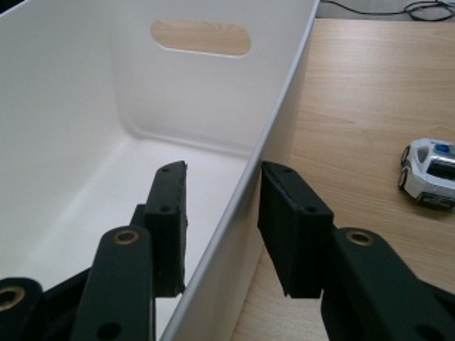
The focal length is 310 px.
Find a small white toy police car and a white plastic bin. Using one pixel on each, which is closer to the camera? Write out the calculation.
Small white toy police car: at (437, 179), depth ≈ 21.4 cm
White plastic bin: at (54, 105), depth ≈ 23.7 cm
Depths: 21.4 < 23.7
Closer to the camera: small white toy police car
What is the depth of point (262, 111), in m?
0.252
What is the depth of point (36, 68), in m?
0.217
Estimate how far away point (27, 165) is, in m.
0.227
